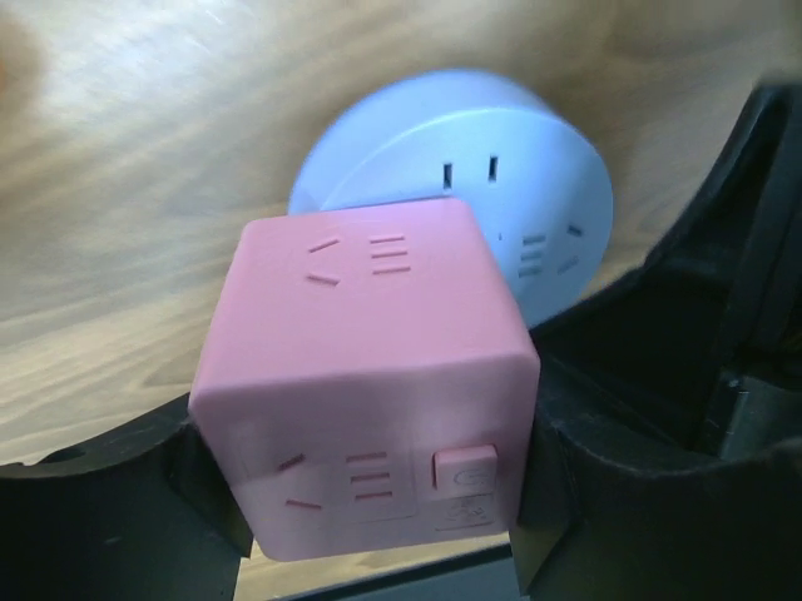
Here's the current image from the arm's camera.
If the camera focused exactly on the pink cube at column 366, row 385, would the socket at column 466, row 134 be blurred because it lies behind the focus or in front of the focus? Behind the focus.
If they were matching objects, which would take up more pixels in this wrist-camera shot, the socket or the pink cube at column 366, row 385? The pink cube.
